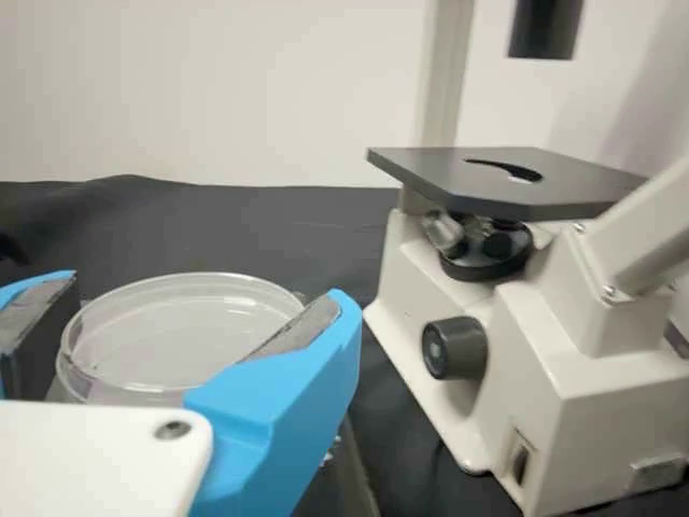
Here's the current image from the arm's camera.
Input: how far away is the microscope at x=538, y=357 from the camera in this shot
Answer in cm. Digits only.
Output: 28.8
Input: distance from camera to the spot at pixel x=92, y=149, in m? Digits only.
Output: 1.198
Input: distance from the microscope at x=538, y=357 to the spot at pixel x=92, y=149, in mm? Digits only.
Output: 1231
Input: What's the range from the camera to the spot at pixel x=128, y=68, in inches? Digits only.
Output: 44.4
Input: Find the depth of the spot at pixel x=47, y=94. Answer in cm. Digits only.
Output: 113.8
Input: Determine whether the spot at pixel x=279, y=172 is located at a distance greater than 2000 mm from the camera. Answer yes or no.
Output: no
